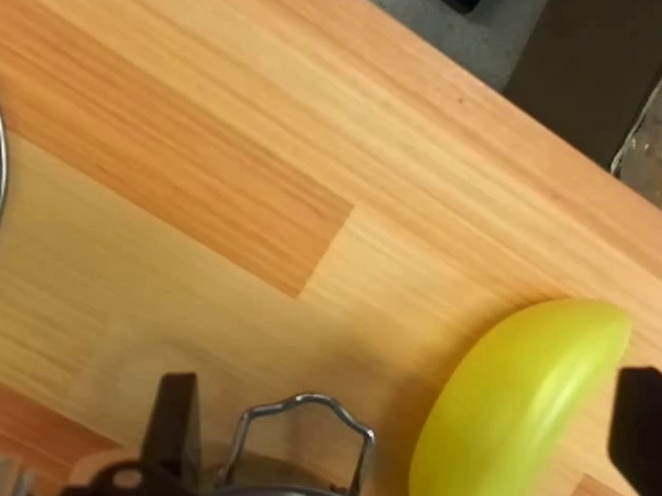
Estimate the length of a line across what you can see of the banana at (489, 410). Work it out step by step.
Physical size ~ 3.4 cm
Edges: (447, 382), (554, 454)
Size in pixels = sqrt((554 - 447)**2 + (454 - 382)**2) = 129 px
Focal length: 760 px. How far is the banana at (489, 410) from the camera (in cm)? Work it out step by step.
Distance from the camera = focal length * physical size / size in pixels = 760 * 3.4 / 129 = 20.0 cm
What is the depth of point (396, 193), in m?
0.211
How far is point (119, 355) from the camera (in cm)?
20.9
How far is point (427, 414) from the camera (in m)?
0.226
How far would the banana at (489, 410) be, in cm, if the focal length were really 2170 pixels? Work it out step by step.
Distance from the camera = focal length * physical size / size in pixels = 2170 * 3.4 / 129 = 57.2 cm
